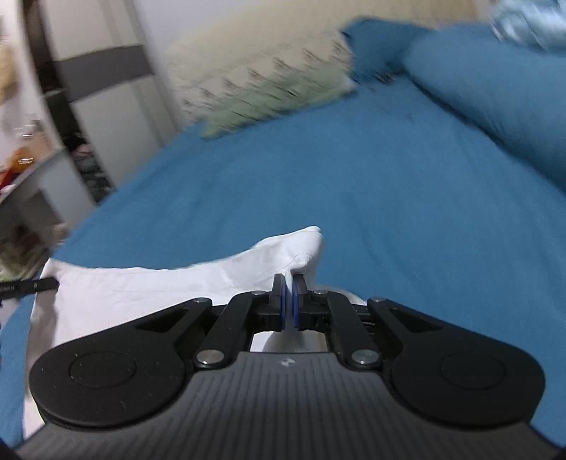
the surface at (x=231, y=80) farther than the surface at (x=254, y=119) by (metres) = 0.285
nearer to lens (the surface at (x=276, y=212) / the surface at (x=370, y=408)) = surface at (x=370, y=408)
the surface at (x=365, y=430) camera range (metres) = 0.035
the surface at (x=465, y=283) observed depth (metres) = 0.197
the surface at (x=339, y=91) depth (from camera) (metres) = 0.832
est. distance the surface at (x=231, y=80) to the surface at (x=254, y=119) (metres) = 0.494
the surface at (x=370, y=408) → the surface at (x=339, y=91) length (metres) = 0.951
